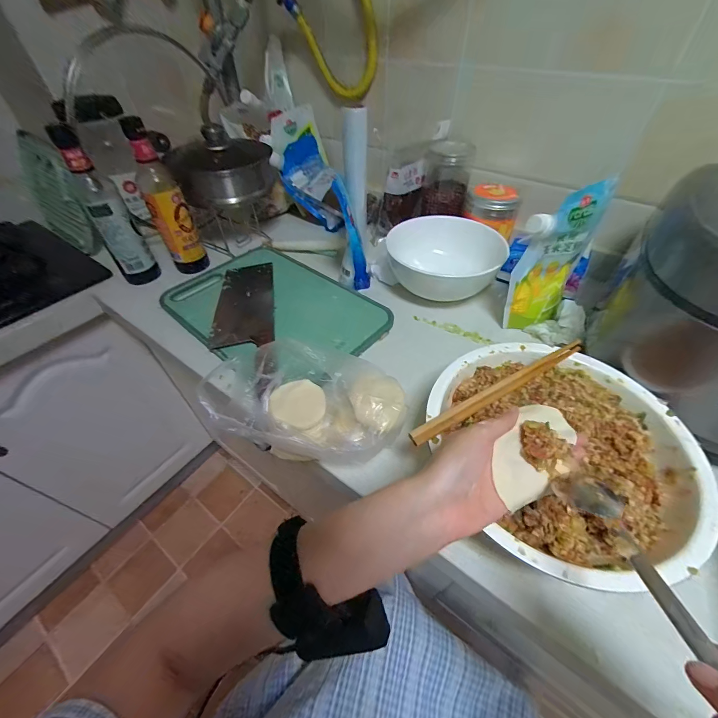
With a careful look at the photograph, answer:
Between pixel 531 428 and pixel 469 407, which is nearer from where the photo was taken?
pixel 531 428

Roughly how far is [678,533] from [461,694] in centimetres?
37.3

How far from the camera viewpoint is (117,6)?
0.679 m

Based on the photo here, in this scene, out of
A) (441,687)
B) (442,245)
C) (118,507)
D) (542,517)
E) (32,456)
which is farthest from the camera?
(118,507)

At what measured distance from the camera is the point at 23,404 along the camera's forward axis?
1.990 feet

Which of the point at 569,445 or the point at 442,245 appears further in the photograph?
the point at 442,245

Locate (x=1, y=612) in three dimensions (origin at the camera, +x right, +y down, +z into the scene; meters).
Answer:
(-0.810, 0.574, 0.743)

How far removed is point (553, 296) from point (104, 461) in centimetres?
102.5

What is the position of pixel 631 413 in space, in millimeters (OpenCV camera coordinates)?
(291, 58, 350)

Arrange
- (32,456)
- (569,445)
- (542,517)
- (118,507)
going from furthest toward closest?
(118,507), (32,456), (542,517), (569,445)

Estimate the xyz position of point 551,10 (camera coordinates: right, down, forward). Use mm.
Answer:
(280, -506, 476)

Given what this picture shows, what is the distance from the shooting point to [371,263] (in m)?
0.633

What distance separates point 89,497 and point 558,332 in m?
1.077

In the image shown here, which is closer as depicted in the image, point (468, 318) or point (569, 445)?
point (569, 445)

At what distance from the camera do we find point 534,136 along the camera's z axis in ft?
1.858

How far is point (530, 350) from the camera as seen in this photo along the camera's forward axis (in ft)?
1.299

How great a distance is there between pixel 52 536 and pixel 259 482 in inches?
21.31

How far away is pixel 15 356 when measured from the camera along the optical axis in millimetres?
541

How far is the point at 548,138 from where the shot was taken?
56.2cm

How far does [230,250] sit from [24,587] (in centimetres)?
92.1

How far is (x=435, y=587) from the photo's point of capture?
0.539m

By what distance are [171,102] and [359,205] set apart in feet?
2.190

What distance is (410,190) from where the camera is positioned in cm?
64.4
